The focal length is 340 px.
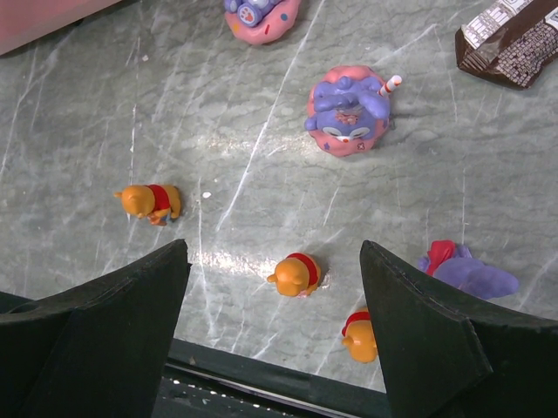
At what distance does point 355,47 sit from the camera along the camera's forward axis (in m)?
0.252

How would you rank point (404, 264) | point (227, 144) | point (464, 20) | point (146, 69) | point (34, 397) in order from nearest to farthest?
1. point (34, 397)
2. point (404, 264)
3. point (464, 20)
4. point (227, 144)
5. point (146, 69)

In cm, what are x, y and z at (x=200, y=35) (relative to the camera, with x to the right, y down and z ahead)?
(-7.4, -14.9, 29.5)

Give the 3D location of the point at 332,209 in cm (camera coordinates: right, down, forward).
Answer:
(3.5, 0.2, 26.0)

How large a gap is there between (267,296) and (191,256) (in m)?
0.078

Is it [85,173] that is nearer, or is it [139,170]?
[139,170]

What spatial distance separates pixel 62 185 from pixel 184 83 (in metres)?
0.177

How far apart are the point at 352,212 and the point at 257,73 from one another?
136 millimetres

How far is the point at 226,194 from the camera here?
29.1 cm

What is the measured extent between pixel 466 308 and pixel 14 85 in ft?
1.580

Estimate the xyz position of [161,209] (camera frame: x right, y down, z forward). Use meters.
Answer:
(-0.103, 0.002, 0.283)

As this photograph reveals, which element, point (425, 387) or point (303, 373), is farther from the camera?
point (303, 373)

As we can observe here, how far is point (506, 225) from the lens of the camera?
0.728ft

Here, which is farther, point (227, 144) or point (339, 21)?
point (227, 144)

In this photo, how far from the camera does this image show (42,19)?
1.055 feet

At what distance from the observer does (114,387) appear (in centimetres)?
8.7

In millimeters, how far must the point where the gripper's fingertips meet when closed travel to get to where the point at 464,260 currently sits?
116

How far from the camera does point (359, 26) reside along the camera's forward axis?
9.85 inches

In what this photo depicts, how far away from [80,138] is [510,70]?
37.2 centimetres

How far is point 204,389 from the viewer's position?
304 millimetres

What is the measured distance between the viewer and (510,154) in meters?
0.220

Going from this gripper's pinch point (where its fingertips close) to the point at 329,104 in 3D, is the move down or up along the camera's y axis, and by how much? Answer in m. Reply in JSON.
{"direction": "up", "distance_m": 0.070}

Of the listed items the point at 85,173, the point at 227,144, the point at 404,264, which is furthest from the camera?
the point at 85,173

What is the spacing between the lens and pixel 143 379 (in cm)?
10.4

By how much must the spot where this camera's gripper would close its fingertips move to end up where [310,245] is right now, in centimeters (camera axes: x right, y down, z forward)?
(2.5, 1.1, 11.7)

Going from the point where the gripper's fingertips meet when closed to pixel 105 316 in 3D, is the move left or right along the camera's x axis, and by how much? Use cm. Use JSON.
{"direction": "left", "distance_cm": 3.9}

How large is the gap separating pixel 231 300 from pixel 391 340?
206 millimetres
